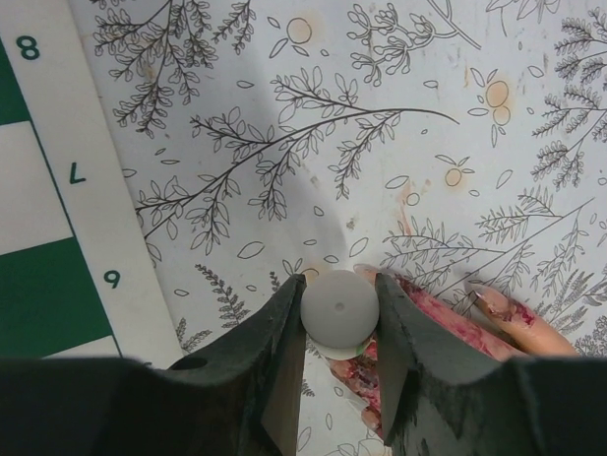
Point (598, 220) has a depth from the camera of 22 cm.
A straight line from the small round white cap at pixel (340, 306) to point (570, 154) would be 16 cm long.
The small round white cap at pixel (340, 306) lies at roughly 12 cm from the camera.
Seen from the camera, point (68, 118) lies at a depth of 14 cm.
The camera's distance to point (377, 68) comes out to 16 cm.
